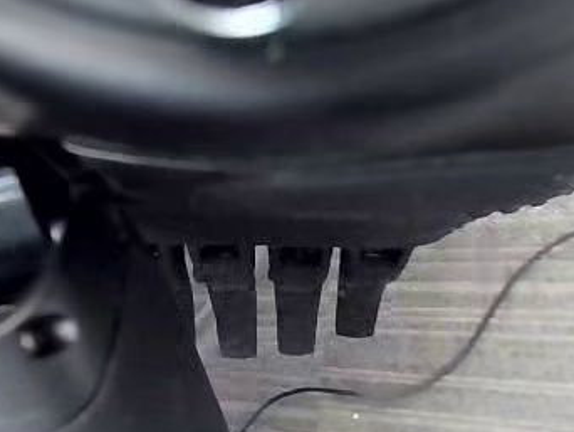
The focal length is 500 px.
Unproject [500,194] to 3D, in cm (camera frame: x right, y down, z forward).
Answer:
(3.0, -0.3, 7.4)

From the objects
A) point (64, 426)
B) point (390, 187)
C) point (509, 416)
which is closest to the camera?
point (64, 426)

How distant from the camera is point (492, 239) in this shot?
632 millimetres

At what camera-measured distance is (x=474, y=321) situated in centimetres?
61.2

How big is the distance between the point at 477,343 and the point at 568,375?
102mm

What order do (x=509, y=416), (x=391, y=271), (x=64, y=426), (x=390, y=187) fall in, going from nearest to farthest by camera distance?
(x=64, y=426) < (x=390, y=187) < (x=391, y=271) < (x=509, y=416)

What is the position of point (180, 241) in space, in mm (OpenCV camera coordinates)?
(-19, 5, 92)

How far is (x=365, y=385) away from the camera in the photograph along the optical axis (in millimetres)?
642

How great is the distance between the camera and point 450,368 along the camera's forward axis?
606 mm

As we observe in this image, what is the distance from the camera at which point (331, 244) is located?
0.317ft

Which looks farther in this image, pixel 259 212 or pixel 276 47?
pixel 259 212

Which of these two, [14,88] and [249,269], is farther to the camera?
[249,269]

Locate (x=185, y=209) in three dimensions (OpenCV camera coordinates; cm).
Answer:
(-1.6, -0.1, 8.0)

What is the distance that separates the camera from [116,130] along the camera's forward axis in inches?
2.40

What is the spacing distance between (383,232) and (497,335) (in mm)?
577

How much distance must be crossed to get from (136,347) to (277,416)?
676 millimetres

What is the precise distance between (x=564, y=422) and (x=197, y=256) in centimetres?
58.1

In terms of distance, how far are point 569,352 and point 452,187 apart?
0.597 m

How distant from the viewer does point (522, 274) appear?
60.6 cm

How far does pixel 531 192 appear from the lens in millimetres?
75

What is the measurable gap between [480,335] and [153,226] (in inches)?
23.52

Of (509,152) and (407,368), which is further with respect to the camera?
(407,368)

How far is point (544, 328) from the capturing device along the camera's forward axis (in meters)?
0.580
